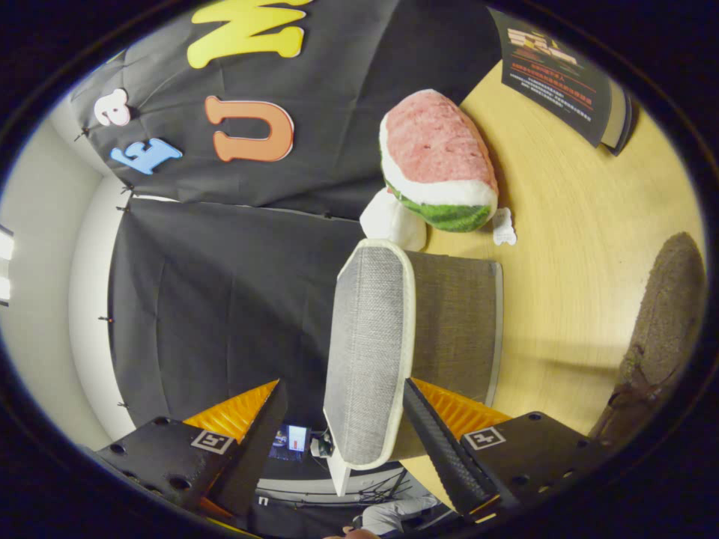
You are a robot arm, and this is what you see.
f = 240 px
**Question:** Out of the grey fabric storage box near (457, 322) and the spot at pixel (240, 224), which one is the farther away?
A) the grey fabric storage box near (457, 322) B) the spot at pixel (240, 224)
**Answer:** B

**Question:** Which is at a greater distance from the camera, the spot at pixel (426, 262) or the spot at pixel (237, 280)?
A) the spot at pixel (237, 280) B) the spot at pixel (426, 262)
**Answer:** A

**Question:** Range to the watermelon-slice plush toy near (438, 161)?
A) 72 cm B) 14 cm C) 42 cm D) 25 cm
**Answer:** D

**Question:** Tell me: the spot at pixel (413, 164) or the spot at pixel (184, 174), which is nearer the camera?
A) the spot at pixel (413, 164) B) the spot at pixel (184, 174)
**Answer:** A

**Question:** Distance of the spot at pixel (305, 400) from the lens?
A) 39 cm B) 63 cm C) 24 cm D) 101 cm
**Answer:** D

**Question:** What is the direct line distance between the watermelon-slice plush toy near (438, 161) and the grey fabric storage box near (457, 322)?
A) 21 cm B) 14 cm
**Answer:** A

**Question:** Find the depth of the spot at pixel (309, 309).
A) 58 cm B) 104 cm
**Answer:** B

